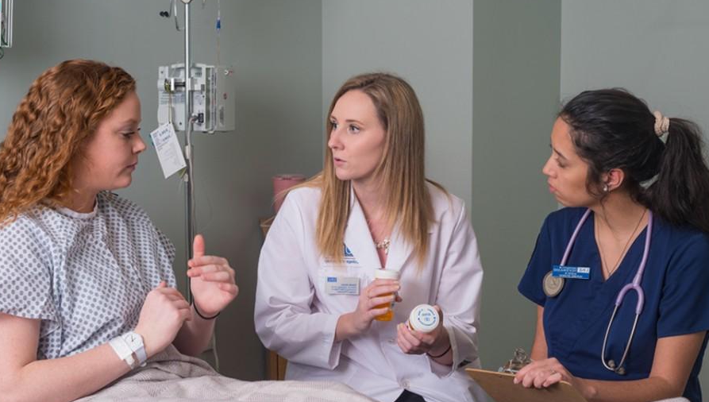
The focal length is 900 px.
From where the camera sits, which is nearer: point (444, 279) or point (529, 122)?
point (444, 279)

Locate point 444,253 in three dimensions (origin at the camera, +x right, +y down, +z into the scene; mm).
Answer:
(230, 134, 2302)

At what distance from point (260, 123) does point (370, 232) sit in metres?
1.31

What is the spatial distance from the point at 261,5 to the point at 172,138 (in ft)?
3.64

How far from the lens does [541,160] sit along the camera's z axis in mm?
3871

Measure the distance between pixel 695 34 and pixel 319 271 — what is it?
227cm

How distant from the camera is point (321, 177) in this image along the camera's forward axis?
7.74 feet

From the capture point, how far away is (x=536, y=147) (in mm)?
3827

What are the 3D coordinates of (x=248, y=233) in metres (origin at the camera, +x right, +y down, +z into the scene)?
(-0.41, 0.12, 3.46)

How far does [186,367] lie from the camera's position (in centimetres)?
184

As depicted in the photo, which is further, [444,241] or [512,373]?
[444,241]

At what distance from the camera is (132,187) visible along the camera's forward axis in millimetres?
2963

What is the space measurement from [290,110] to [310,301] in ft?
4.90

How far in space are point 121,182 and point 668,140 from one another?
1.20m

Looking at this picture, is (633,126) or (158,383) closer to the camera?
(158,383)

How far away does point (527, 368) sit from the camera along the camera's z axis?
1795mm

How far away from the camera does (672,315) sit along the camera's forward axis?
1968 millimetres

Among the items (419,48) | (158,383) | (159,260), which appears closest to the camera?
(158,383)

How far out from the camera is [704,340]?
2.02 metres

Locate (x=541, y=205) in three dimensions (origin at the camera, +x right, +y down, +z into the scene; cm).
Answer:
(81, 2, 392)

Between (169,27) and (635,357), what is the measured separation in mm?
1887

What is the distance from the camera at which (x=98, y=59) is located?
9.27 feet

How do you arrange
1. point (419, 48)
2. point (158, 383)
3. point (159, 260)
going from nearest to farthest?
point (158, 383) → point (159, 260) → point (419, 48)
